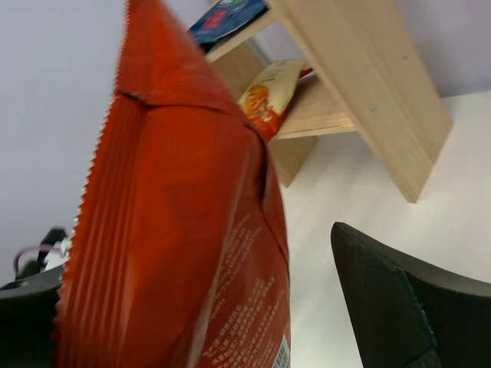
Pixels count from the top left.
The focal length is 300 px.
- Which side of the fingers is the blue spicy chilli bag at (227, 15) on, and how far over? Answer in centimetres. Answer in a sentence.
- The sideways correction needed to align the end effector with the blue spicy chilli bag is 3.0 cm left.
- Is the blue spicy chilli bag beyond where the jaws end up after a 25 cm advance along their pointing direction? True or false?
- true
